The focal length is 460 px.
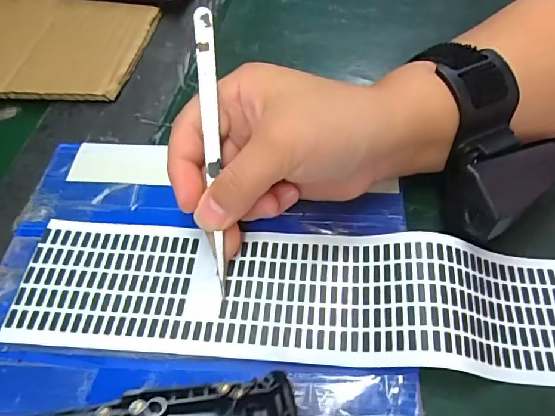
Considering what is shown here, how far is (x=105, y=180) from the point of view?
275 mm

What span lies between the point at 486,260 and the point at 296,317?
10.2 centimetres

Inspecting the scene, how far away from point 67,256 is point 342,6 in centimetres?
27.8

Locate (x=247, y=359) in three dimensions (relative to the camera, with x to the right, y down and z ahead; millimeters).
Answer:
(-13, 68, 209)

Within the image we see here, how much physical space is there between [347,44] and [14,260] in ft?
0.856

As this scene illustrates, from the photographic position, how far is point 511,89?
8.64 inches

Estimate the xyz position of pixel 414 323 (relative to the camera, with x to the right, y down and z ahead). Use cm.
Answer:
(6.1, 5.1, 20.4)

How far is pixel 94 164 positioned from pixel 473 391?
0.236 metres

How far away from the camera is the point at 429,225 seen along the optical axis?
254 millimetres

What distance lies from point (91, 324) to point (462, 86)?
209 mm

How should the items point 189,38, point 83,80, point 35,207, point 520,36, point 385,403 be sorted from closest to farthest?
1. point 385,403
2. point 520,36
3. point 35,207
4. point 83,80
5. point 189,38

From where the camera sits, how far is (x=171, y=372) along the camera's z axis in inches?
8.25

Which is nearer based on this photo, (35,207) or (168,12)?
(35,207)

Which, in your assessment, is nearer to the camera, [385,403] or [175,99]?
[385,403]

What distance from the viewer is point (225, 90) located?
21.6 cm

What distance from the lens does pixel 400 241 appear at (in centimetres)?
22.8

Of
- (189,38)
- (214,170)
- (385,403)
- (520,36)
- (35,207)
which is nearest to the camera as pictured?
(385,403)

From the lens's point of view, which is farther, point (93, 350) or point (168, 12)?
point (168, 12)

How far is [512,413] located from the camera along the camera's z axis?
0.654 ft

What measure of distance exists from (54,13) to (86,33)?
48mm

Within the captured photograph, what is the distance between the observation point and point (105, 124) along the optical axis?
30.9 cm

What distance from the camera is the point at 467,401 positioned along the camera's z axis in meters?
0.203

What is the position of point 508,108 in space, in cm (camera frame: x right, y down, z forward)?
(11.6, -5.0, 22.6)
